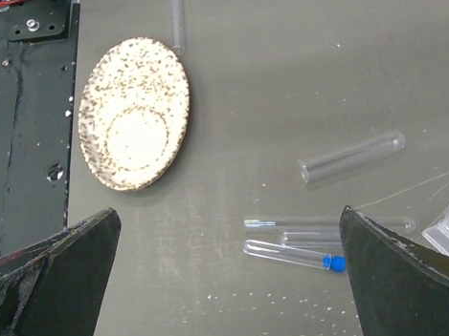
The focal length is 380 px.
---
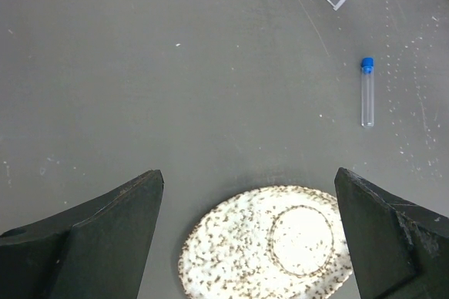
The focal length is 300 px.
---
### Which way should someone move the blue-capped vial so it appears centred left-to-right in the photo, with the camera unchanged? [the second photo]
Left.

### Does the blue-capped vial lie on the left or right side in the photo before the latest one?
Right.

